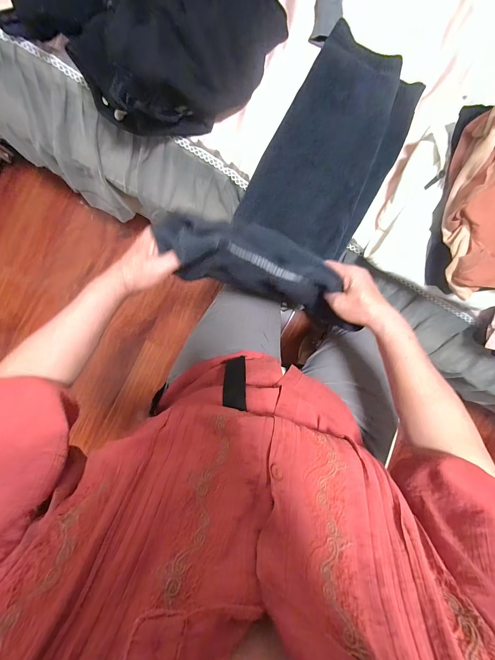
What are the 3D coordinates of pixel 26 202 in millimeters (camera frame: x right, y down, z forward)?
(-800, -460, 962)

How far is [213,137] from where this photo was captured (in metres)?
0.526

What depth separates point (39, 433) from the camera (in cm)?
25.1

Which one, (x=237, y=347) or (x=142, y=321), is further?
(x=142, y=321)

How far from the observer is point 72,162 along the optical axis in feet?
2.062

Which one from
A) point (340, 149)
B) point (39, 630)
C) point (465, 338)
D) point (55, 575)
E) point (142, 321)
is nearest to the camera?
point (39, 630)

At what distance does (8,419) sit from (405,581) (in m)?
0.351

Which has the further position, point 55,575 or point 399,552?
point 399,552

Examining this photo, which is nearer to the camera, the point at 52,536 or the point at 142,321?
the point at 52,536

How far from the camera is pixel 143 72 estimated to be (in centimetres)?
42.4

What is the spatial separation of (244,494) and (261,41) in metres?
0.690

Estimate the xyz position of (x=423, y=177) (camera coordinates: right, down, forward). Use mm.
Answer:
(310, -269, 469)

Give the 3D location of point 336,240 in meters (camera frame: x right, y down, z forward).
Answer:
(0.176, -0.177, 0.528)

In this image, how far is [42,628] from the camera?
0.136 m

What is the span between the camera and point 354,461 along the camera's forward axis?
0.258 meters

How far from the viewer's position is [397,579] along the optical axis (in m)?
0.186

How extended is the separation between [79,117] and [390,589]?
2.781 feet

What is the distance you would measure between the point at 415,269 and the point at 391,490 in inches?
16.96

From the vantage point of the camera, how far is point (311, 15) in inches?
19.84

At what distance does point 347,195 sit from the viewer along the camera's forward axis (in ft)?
1.679

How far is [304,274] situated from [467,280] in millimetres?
321

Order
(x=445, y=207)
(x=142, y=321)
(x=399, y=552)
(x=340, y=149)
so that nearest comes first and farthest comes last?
1. (x=399, y=552)
2. (x=445, y=207)
3. (x=340, y=149)
4. (x=142, y=321)

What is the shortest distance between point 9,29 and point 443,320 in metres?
1.039
